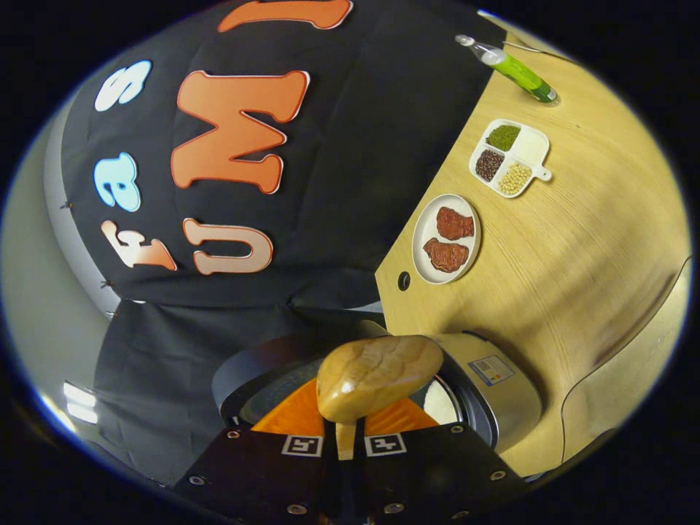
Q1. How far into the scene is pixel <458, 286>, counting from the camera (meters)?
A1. 0.454 m

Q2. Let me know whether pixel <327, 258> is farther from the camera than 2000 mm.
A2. no

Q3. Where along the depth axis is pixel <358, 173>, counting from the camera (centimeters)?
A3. 57.7 cm

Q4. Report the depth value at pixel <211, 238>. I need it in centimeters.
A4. 68.6 cm

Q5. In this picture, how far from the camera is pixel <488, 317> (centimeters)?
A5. 35.8 cm

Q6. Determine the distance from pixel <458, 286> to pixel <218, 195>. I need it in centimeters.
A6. 66.9 cm

